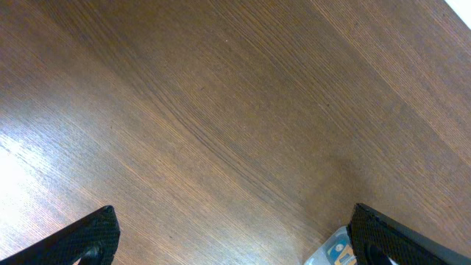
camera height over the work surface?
37 cm
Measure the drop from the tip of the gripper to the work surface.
28 cm
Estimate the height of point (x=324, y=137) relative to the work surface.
0 cm
